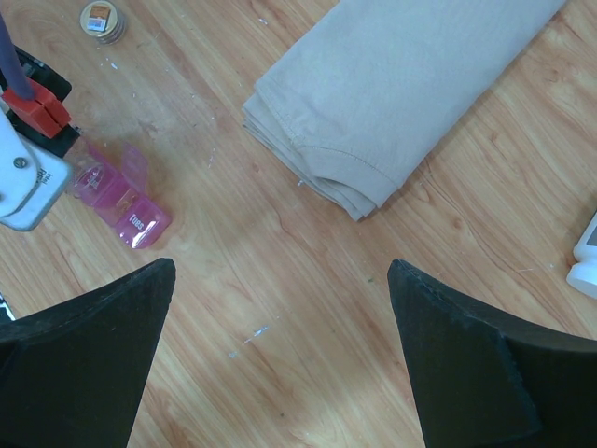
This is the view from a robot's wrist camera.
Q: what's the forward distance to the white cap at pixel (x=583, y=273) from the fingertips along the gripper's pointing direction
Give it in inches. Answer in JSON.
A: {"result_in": 2.5}
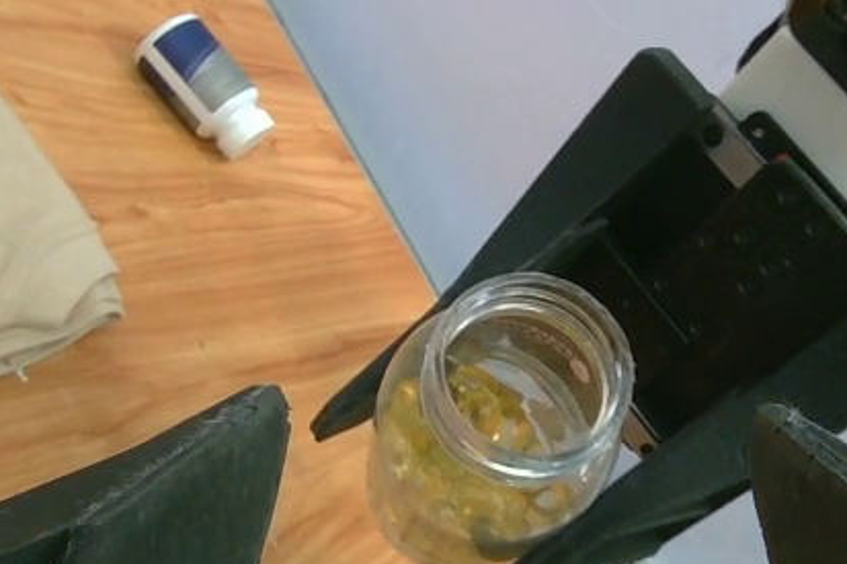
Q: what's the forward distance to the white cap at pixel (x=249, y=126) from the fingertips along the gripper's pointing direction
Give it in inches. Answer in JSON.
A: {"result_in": 13.9}
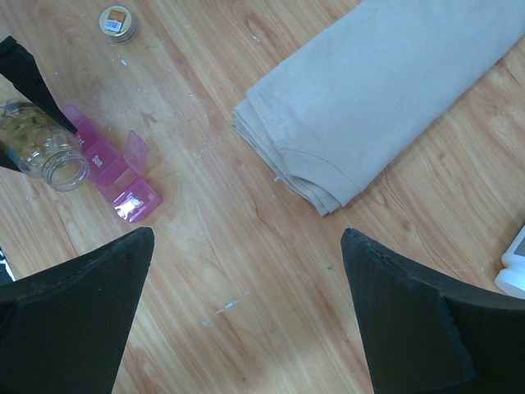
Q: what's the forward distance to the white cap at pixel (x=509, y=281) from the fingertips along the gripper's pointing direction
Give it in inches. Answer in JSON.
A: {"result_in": 1.7}
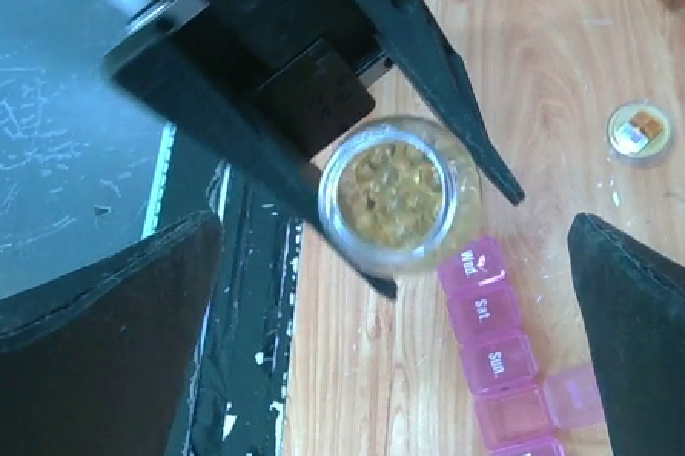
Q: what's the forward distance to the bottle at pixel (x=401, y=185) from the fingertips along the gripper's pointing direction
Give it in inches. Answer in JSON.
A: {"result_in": 0.8}
